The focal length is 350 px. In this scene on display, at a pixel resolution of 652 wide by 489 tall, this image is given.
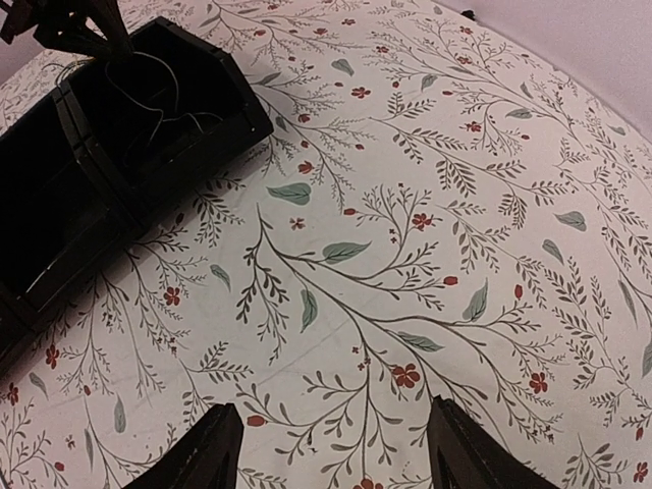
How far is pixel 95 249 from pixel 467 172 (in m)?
0.282

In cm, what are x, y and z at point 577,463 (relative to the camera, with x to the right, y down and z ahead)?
(16.5, 14.6, 15.5)

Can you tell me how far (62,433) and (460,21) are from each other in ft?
1.941

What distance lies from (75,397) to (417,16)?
0.530 metres

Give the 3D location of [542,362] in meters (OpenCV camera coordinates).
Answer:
(0.141, 0.079, 0.189)

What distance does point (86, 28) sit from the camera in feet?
0.666

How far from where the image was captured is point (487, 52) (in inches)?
12.99

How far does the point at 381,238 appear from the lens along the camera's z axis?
0.234 meters

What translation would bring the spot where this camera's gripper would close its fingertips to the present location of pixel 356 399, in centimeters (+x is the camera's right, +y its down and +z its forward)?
(1.5, 4.0, 9.6)

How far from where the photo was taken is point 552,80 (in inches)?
12.16

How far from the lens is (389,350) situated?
7.93 inches

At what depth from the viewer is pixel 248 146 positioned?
9.64 inches

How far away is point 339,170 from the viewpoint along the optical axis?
261mm

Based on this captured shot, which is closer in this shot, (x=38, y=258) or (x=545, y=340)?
(x=545, y=340)

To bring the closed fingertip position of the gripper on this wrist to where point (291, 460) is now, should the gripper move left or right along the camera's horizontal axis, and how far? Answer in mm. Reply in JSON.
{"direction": "left", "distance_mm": 22}

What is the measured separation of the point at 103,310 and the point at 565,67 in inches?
21.87

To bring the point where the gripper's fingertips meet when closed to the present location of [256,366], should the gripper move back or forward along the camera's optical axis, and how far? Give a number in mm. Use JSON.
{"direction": "forward", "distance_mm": 108}

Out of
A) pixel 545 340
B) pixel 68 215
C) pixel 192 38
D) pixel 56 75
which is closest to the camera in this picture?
pixel 545 340

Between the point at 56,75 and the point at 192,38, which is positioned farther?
the point at 56,75

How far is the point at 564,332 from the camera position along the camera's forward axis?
0.196 metres

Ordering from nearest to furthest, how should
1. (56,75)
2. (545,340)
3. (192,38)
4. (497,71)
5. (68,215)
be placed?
(545,340), (192,38), (68,215), (497,71), (56,75)

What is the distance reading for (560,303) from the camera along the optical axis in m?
0.205

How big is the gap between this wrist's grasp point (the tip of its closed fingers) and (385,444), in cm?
11.0

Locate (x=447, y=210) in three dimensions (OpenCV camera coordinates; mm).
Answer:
(87, -23, 241)

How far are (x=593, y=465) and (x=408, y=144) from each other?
0.928 ft

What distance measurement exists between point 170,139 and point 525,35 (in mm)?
446

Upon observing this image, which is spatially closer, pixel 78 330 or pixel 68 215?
pixel 78 330
